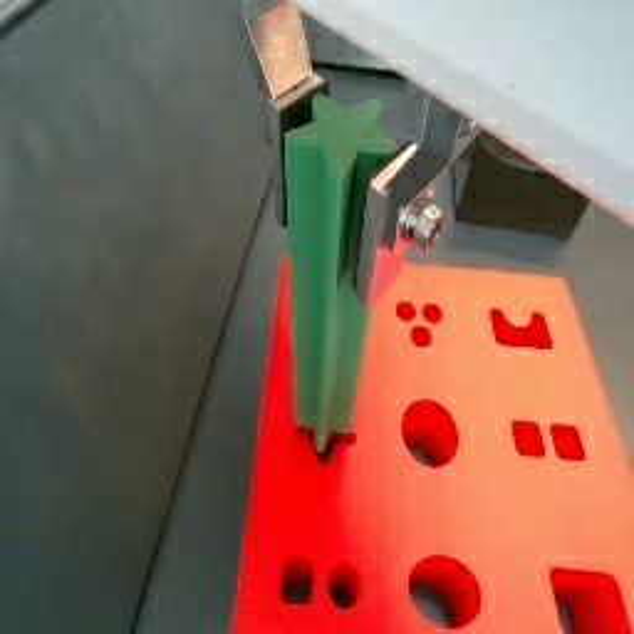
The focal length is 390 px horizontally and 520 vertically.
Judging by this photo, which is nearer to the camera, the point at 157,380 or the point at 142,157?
the point at 157,380

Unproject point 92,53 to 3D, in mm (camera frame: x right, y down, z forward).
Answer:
(-168, -155, 298)

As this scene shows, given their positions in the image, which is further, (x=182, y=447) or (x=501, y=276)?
(x=501, y=276)

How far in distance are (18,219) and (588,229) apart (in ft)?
1.67

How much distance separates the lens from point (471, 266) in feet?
1.26

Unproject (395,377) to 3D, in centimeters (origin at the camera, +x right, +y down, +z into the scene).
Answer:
(5.8, 2.9, 26.3)

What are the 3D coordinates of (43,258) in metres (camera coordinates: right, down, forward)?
(-0.165, -0.028, 0.239)

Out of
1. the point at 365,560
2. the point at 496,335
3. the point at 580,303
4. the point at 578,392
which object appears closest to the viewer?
the point at 365,560

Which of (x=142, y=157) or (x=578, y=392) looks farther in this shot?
(x=142, y=157)

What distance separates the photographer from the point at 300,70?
0.404ft

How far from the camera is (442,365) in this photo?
268 mm

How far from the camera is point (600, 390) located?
0.26 m

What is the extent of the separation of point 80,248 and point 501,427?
0.950ft

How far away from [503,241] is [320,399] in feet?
1.01

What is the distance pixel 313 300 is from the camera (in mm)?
156

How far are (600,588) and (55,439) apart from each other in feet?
1.02

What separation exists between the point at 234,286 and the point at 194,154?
9.7 cm

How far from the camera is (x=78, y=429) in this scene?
0.762ft

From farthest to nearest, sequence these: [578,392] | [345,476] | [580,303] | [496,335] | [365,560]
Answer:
[580,303] → [496,335] → [578,392] → [345,476] → [365,560]

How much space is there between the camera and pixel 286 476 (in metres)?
0.23

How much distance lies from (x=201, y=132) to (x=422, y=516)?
31.3 centimetres

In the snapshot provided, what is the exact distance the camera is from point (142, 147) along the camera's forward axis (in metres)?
0.31

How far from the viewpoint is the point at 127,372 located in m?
0.26
